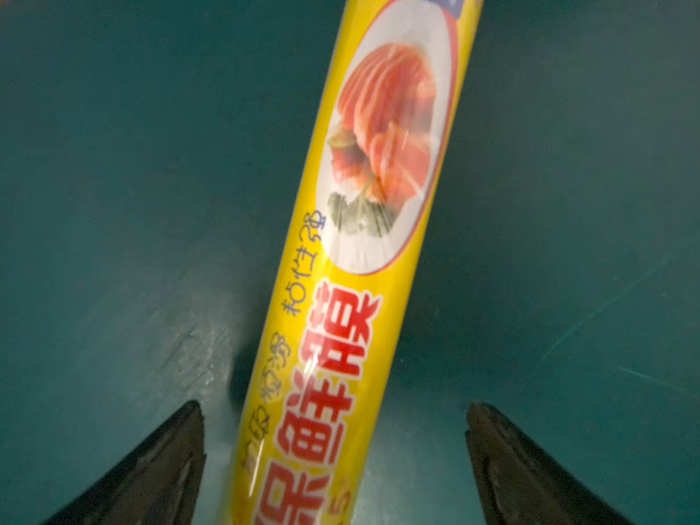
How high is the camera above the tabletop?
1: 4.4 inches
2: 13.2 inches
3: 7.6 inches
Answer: 1
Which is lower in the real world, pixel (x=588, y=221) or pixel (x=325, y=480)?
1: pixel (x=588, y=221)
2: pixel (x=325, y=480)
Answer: 1
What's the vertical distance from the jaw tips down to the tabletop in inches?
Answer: 0.7 inches
